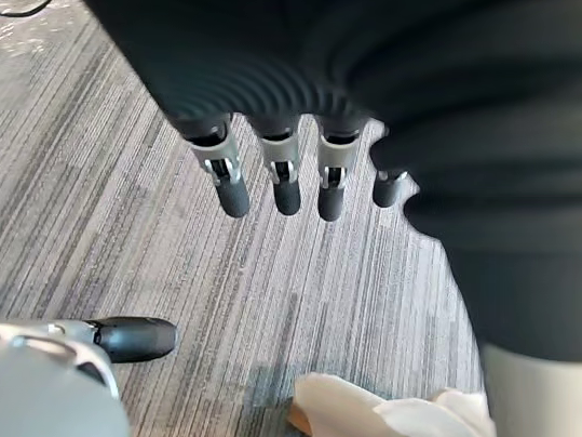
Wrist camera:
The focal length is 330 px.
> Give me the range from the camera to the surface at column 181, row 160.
~62.6 centimeters.
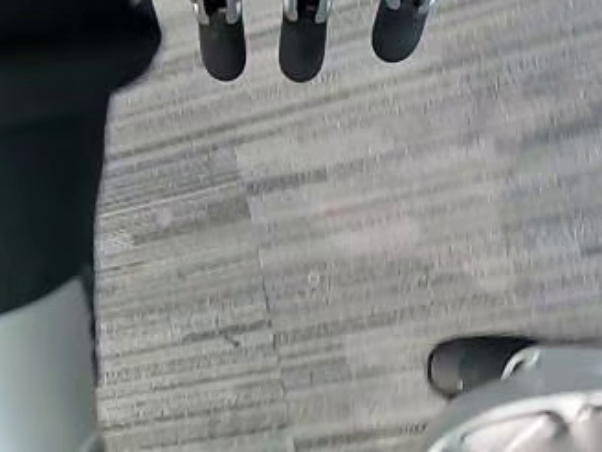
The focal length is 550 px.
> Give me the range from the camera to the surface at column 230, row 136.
~61.4 centimeters.
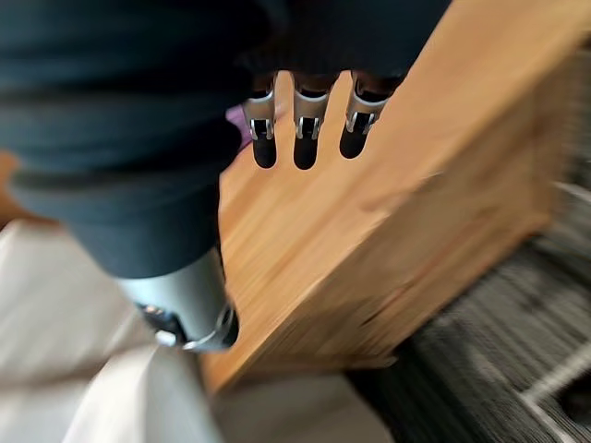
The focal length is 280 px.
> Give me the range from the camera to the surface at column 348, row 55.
~6.3 centimeters.
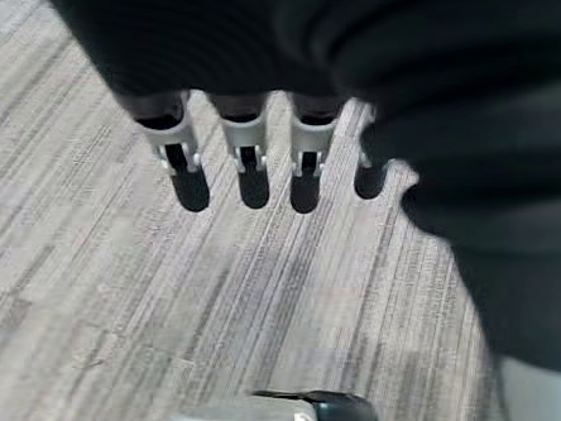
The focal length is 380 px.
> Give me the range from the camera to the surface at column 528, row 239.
~5.7 centimeters.
